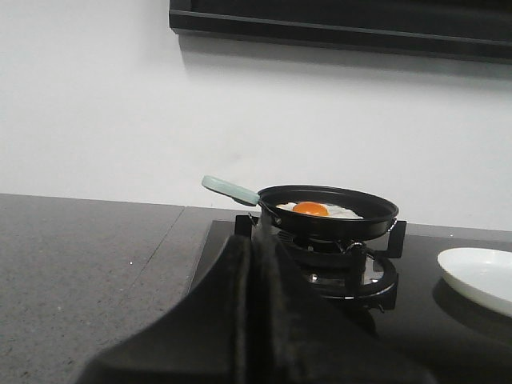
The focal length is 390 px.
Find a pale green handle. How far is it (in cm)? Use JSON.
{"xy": [230, 189], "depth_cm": 38.8}
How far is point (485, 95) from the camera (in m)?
0.729
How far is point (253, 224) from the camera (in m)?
0.449
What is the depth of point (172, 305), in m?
0.376
